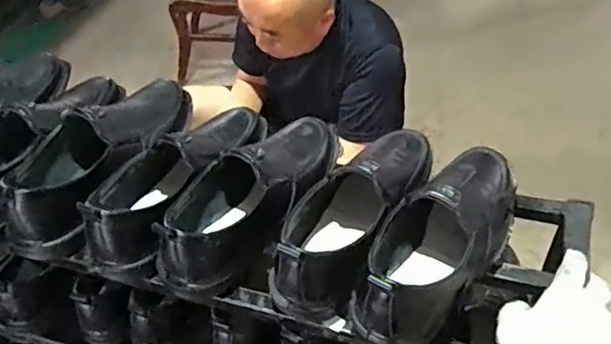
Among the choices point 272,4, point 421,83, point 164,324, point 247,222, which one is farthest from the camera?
point 421,83

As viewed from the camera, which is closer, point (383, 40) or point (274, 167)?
point (274, 167)

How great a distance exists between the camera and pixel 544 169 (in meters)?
2.101

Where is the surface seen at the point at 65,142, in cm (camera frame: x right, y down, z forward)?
(-28.5, -3.5, 67.8)

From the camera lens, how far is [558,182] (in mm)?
2068

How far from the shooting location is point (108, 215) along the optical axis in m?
0.565

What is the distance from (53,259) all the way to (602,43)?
2.554 metres

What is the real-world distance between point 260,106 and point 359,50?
41.1 centimetres

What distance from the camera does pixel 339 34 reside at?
4.274 feet

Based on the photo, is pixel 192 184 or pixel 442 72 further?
pixel 442 72

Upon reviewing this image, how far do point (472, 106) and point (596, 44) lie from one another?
71.5 cm

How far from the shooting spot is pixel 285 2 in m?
1.059

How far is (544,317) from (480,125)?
1.805 meters

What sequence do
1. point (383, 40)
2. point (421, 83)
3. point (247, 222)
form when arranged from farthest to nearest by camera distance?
point (421, 83) → point (383, 40) → point (247, 222)

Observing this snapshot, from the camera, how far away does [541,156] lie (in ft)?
6.946

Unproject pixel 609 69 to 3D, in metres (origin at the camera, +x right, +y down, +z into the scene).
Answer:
(1.254, -0.423, 2.357)

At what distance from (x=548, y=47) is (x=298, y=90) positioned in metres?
1.603

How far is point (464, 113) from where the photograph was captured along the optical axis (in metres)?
2.274

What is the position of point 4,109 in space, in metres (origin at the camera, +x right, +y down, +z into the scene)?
(-0.362, -0.075, 0.686)

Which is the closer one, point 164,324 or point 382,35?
point 164,324

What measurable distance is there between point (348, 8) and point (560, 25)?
5.910 ft

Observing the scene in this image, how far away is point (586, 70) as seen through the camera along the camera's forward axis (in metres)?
2.361

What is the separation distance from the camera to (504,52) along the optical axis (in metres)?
2.539
